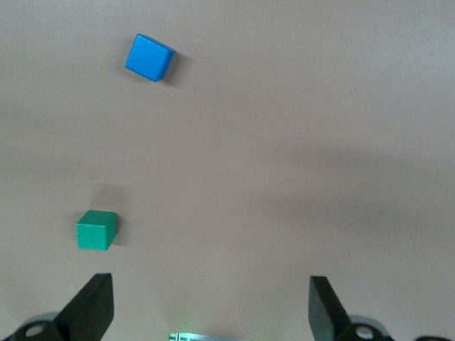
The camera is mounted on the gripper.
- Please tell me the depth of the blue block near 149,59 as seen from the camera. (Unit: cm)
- 46.7 cm from the camera.
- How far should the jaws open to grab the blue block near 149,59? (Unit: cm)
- Looks like 5.3 cm.
